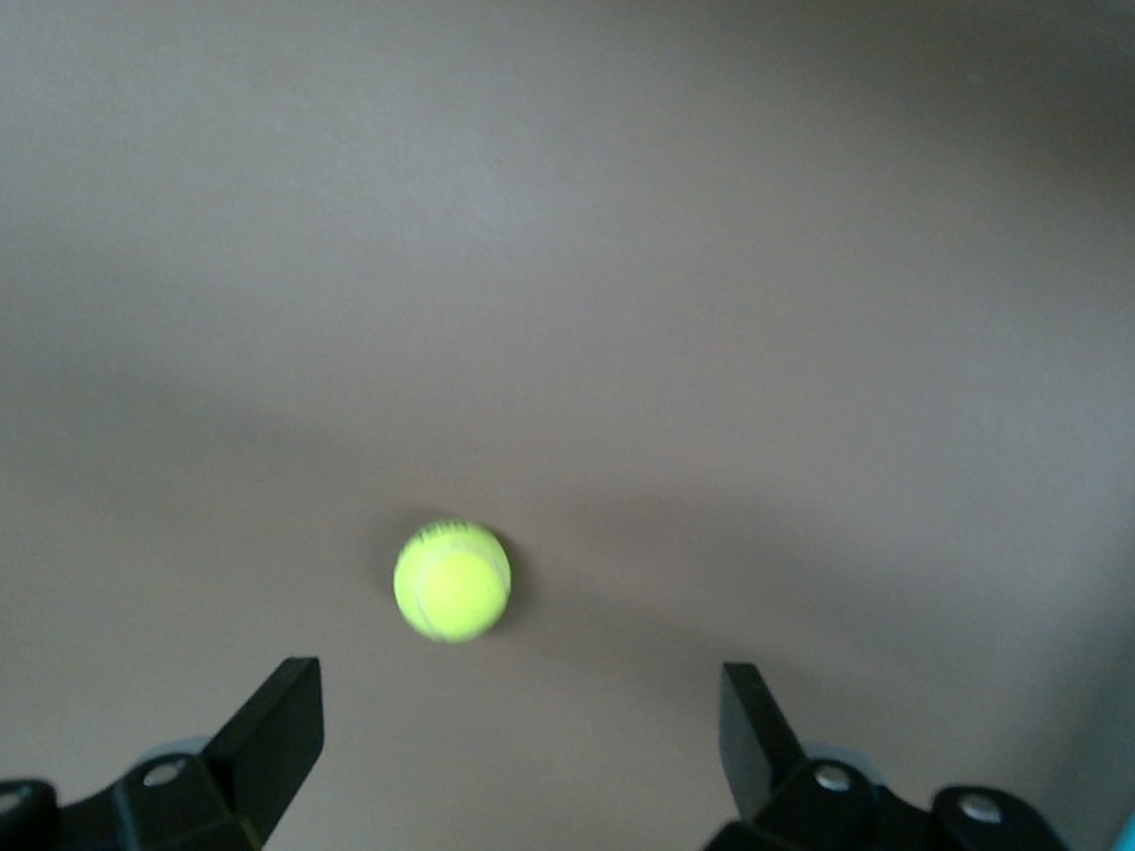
Prompt: Not the length, the width: how wide is the tennis ball? Roughly is fine.
Response: Approximately 7 cm

Prompt: how far away is the tennis ball seen at (453, 580) from the table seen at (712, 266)
Roughly is fine.
Response: Approximately 24 cm

